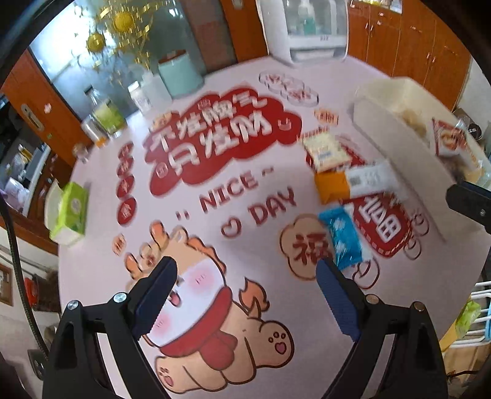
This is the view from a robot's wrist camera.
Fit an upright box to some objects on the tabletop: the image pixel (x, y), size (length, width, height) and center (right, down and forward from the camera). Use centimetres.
- blue snack packet: [348, 248]; [7.4, 3.9, 2.2]; [11.7, 4.4, 20.1] cm

